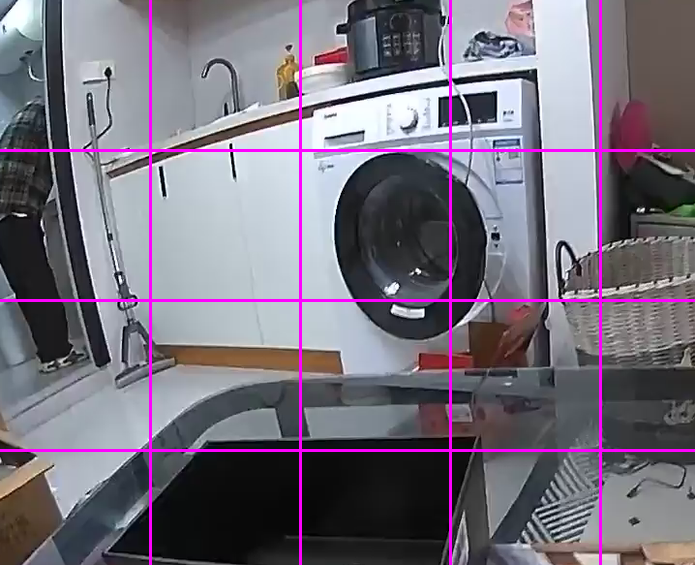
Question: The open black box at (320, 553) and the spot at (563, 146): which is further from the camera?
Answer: spot at (563, 146)

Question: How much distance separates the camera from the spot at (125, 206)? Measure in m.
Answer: 2.33

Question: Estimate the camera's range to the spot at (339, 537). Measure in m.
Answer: 0.34

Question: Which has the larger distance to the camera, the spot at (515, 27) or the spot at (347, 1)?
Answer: spot at (347, 1)

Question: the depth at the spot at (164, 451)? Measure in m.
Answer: 0.57

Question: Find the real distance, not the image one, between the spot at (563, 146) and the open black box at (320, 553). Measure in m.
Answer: 1.18

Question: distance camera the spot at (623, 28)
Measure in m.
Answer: 1.53

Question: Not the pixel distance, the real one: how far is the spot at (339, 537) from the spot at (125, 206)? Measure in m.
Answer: 2.24

